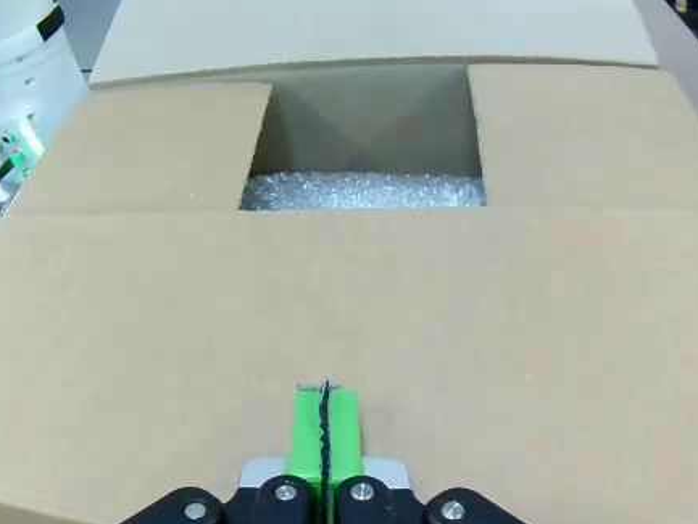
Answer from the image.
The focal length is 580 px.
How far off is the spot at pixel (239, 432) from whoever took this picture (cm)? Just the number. 16.2
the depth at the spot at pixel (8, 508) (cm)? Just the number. 15.9
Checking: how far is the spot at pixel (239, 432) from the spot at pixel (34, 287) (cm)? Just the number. 10.4
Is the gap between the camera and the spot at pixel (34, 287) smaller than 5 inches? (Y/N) N
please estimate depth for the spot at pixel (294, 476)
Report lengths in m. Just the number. 0.107
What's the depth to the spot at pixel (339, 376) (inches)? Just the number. 6.7
